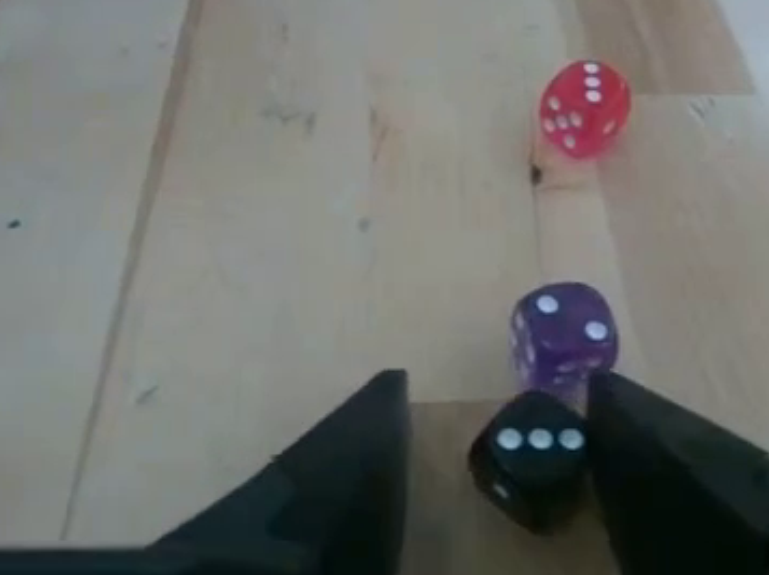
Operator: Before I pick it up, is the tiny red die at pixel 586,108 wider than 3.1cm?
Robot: no
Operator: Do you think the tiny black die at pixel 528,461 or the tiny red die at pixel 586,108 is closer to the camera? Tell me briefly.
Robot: the tiny black die
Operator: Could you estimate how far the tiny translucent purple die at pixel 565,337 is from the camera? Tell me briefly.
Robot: Looks like 10.7cm.
